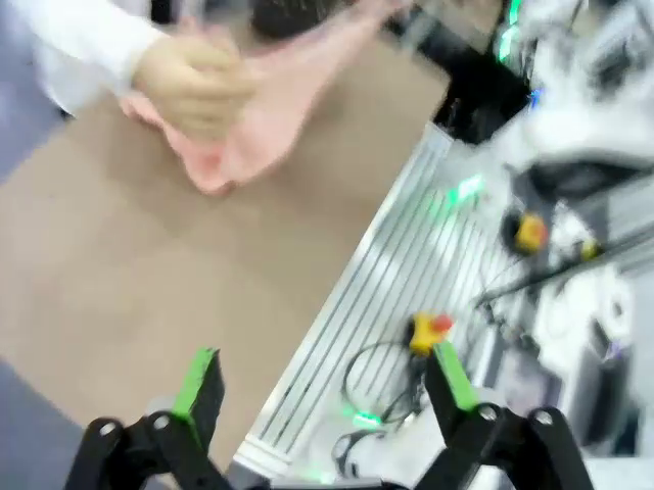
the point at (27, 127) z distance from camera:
128 cm
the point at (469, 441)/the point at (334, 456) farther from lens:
The point at (334, 456)
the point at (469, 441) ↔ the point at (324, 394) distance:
66 cm
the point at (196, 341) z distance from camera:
52 cm
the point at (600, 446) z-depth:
81 cm
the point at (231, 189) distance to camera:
62 cm
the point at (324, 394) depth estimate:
70 cm
